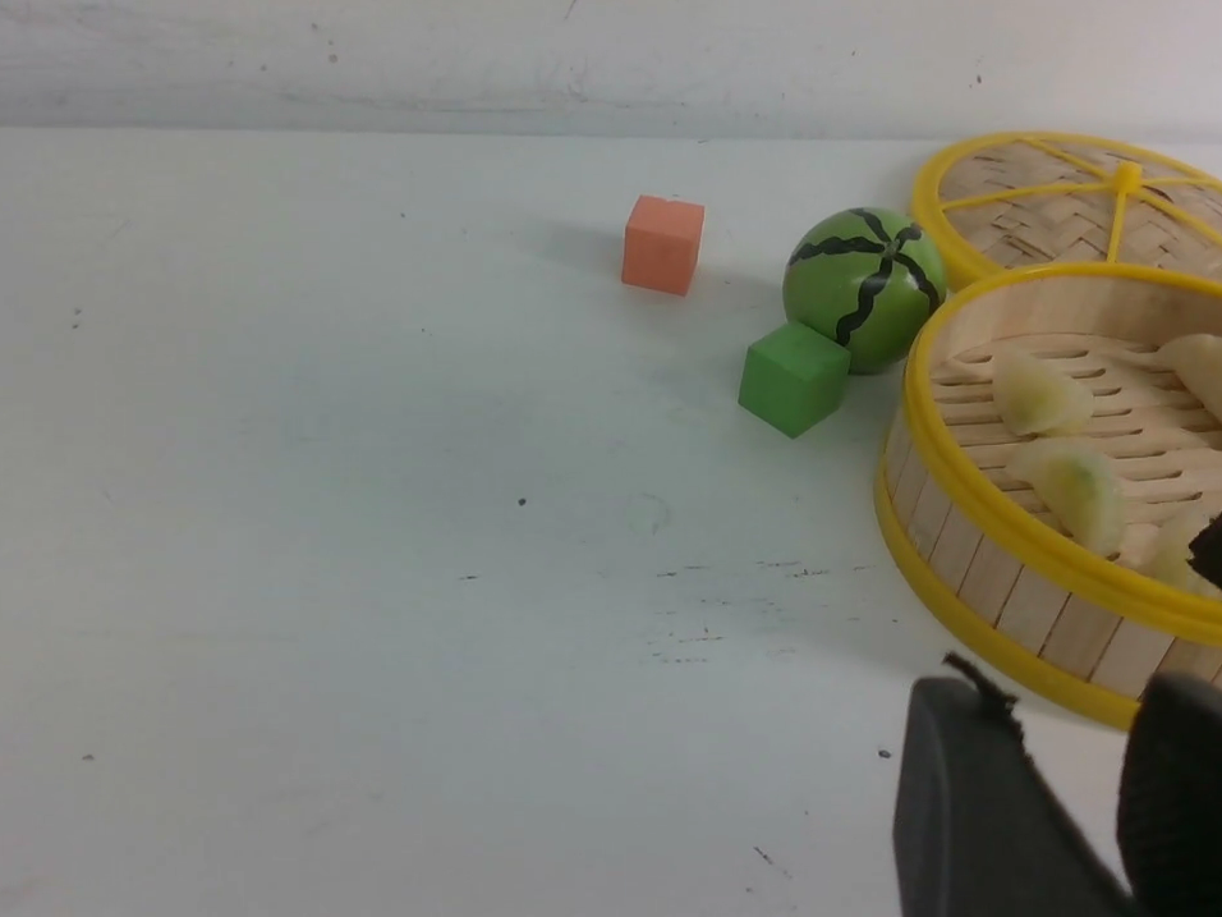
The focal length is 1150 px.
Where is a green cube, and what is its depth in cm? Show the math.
Pixel: (795, 379)
Edge pixels: (746, 352), (839, 404)
Span in the image = sqrt((839 - 746)^2 + (404 - 352)^2) = 107 px
Real span: about 5.2 cm
Depth = focal length * real span / span in the image = 1150 * 5.2 / 107 = 55.9 cm
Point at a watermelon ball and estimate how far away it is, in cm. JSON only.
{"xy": [864, 288], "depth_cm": 52.2}
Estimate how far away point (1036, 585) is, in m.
0.399
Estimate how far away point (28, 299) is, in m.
0.561
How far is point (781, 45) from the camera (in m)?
0.739
